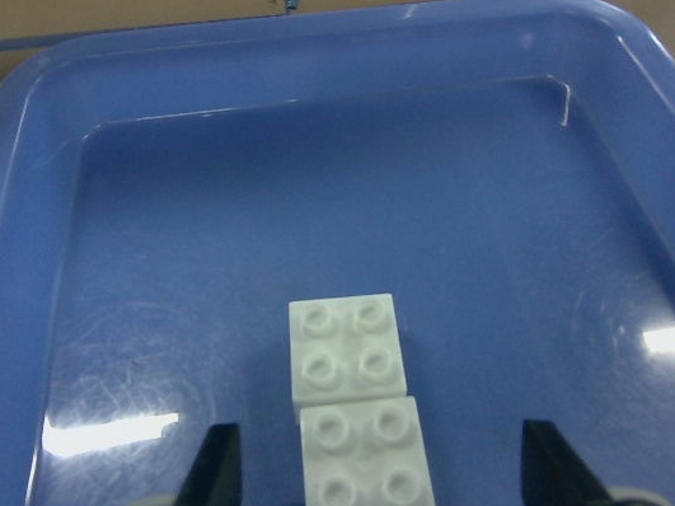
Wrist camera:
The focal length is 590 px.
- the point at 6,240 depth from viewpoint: 0.192 metres
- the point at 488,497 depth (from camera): 0.167 metres
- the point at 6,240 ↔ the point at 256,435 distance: 0.102 metres
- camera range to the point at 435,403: 0.183 metres
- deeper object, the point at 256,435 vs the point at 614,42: The point at 614,42
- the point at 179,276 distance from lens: 0.211 metres
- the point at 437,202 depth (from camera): 0.229 metres
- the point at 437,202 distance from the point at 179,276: 0.101 metres
